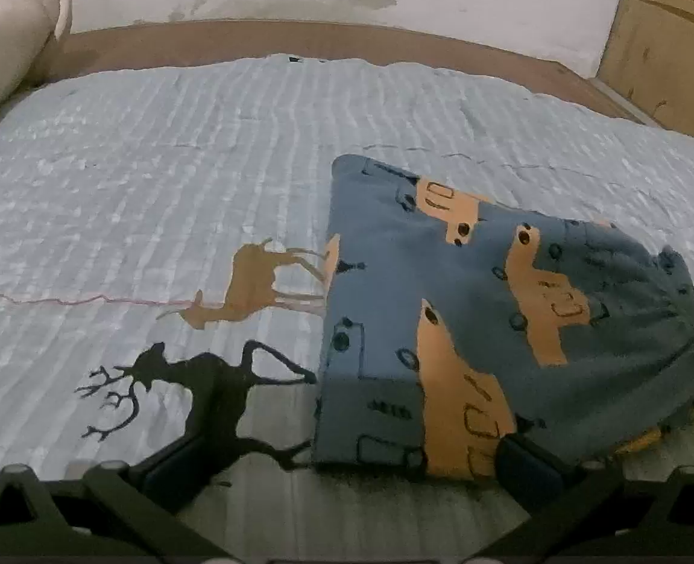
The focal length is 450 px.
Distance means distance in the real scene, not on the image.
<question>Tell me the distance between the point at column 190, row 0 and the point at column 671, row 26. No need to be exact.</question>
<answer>roughly 57 in</answer>
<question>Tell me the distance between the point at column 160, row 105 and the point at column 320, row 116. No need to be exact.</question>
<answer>roughly 7 in</answer>
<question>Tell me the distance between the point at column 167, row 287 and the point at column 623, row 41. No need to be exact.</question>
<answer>roughly 63 in</answer>
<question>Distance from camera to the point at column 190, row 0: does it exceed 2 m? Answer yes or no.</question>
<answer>no</answer>
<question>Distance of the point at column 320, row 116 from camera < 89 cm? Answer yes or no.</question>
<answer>yes</answer>
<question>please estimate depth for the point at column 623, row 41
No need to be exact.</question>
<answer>roughly 45 in</answer>
